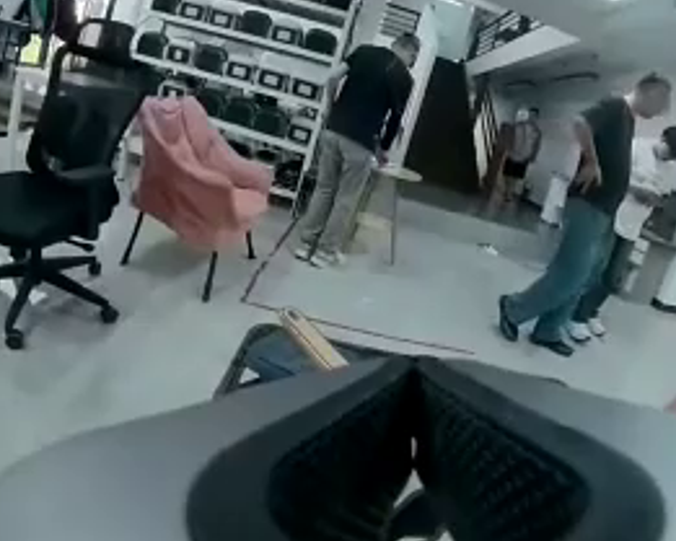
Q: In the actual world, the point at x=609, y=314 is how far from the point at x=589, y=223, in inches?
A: About 64.4 inches.
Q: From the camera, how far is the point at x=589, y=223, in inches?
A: About 72.7 inches.
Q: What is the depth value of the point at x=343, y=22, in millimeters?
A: About 2983 millimeters.
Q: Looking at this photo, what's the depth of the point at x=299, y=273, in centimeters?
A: About 250.2 centimeters.
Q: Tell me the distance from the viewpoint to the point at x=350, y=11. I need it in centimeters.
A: About 286.9 centimeters.
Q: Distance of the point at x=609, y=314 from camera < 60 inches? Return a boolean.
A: False
